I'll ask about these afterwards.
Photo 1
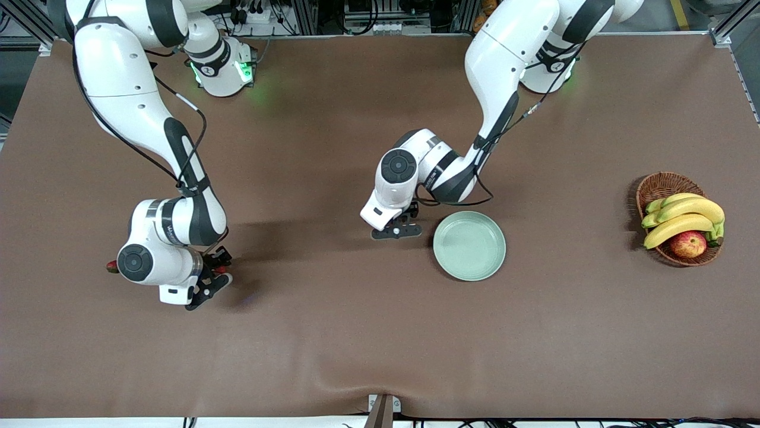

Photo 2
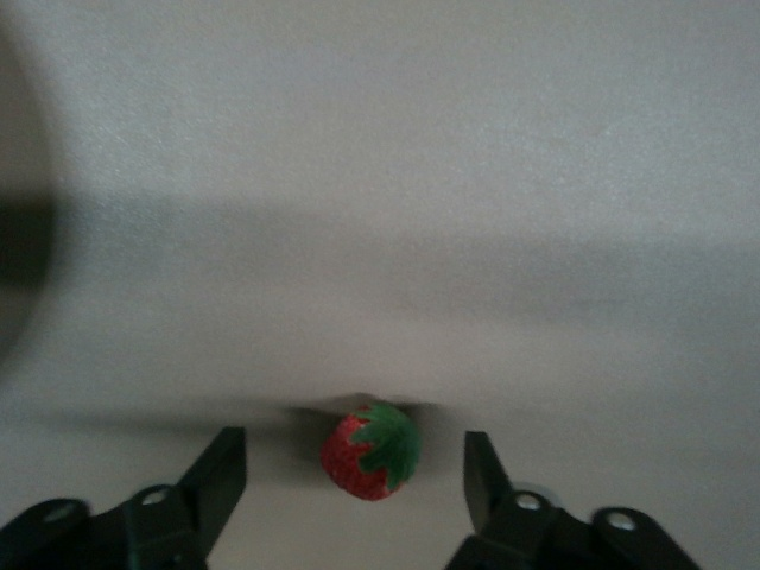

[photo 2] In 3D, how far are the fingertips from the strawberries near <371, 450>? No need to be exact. Roughly 2 centimetres
